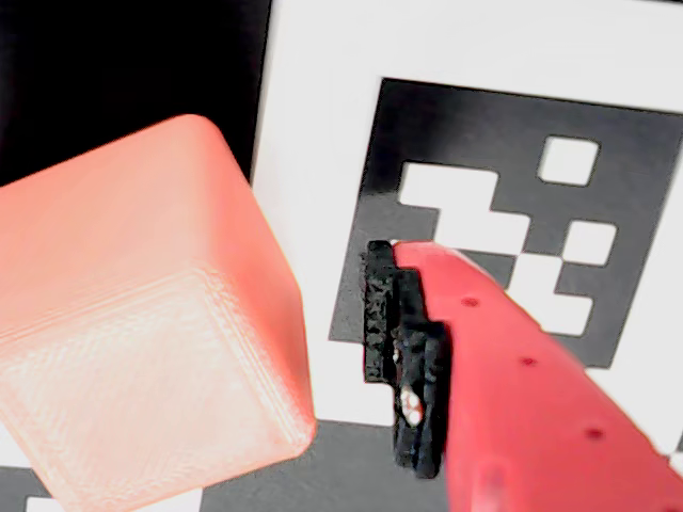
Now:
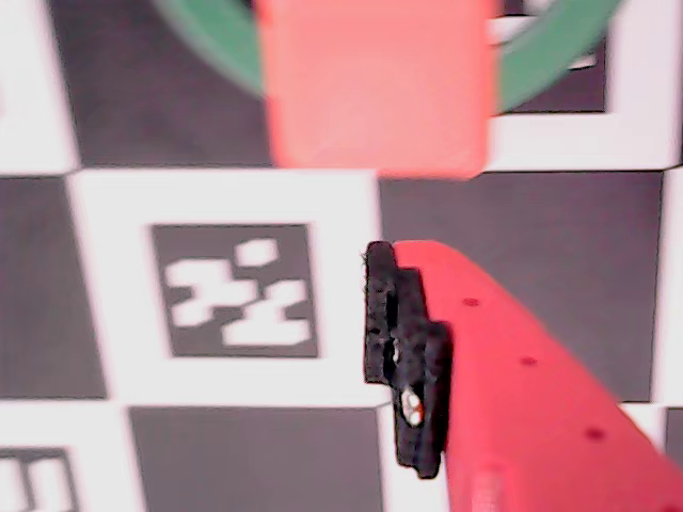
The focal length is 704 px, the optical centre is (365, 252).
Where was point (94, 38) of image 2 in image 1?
out of view
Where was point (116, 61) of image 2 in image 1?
out of view
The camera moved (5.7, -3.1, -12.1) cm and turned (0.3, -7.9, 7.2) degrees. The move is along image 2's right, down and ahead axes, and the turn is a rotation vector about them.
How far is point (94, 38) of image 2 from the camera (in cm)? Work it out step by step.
In image 1: out of view, so can't triangulate
Depth ≈ 19.0 cm
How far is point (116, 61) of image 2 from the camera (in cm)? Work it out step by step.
In image 1: out of view, so can't triangulate
Depth ≈ 19.3 cm
